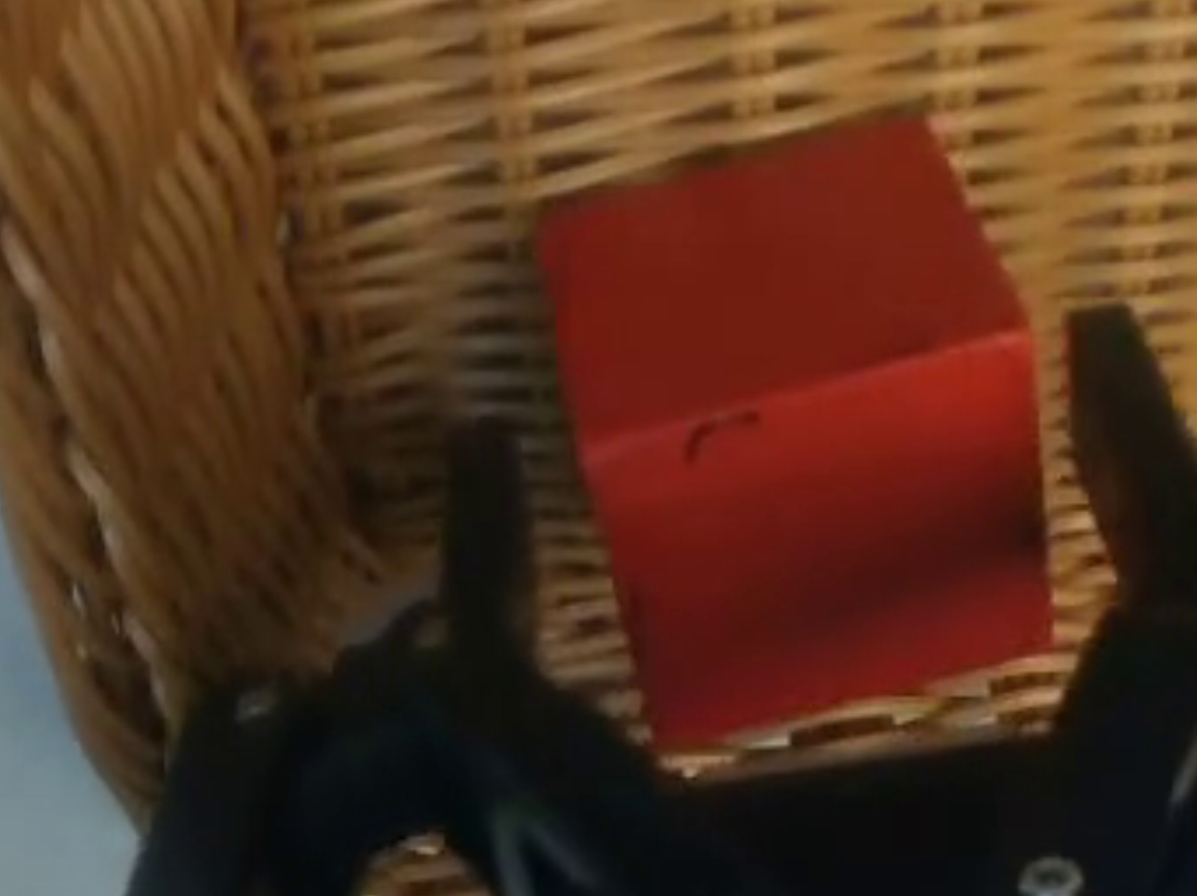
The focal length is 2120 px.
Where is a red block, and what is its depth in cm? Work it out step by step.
Location: (757, 299)
Opposite edges: (743, 157), (881, 699)
Size in the image = √((881 − 743)² + (699 − 157)²) = 559 px
Real size ≈ 6.8 cm
Distance from the camera = focal length × real size ÷ size in the image = 2120 × 6.8 ÷ 559 = 25.8 cm
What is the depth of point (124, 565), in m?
0.239
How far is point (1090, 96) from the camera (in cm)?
26.7
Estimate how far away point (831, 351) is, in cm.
22.9
